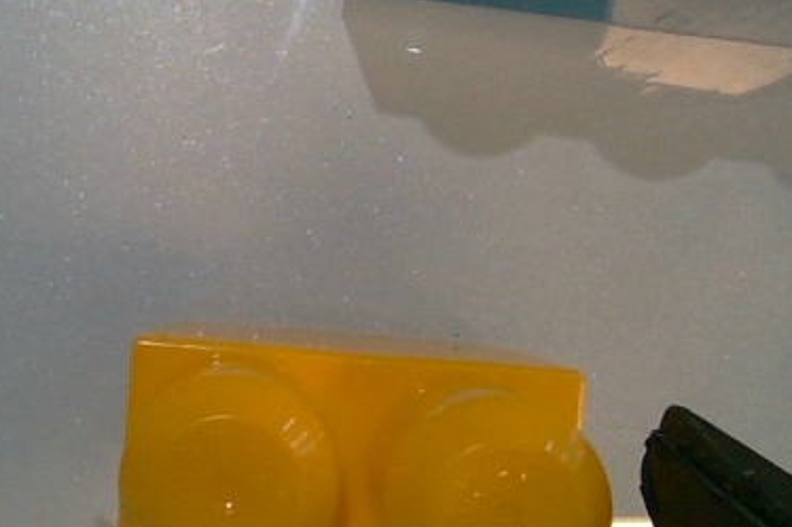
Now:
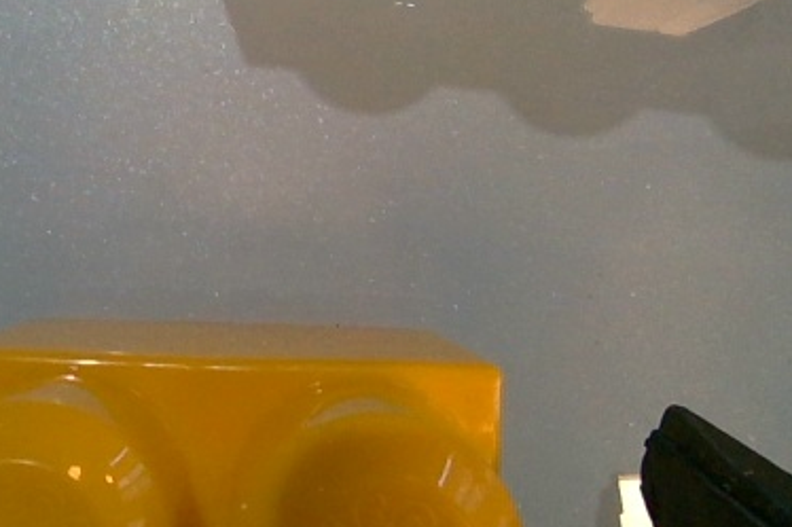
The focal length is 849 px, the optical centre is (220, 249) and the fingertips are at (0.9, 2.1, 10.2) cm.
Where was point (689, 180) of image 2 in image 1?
[751, 219]
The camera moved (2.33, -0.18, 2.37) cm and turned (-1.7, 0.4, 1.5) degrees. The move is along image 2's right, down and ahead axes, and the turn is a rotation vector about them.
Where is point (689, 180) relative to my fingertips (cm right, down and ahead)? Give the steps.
Match in image 1: (751, 219)
Lens distortion: small
With the camera's turn undone = (751, 219) rotated by (1.7, -0.4, -1.5) degrees = (742, 180)
Shift in x = 742 - 689 = 53 px
Pixels from centre = 742 - 220 = 522 px
Depth = (focal length × move right - pixels from centre × move ahead) / shift = (849 × 2.33 - 522 × 2.37) / 53 = (1978.17 - 1237.14) / 53 = 741.03 / 53 = 14.0 cm
Right of the camera = (x - centre x) × depth / focal length = (689 - 220) × 14.0 / 849 = 7.7 cm
Down from the camera = (y - centre y) × depth / focal length = (180 - 249) × 14.0 / 849 = -1.1 cm
Offset = (right, down, depth) - fingertips = (7.7, -1.1, 14.0) - (0.9, 2.1, 10.2) = (6.8, -3.2, 3.8) cm
Would closing now pinch that exact spot? no
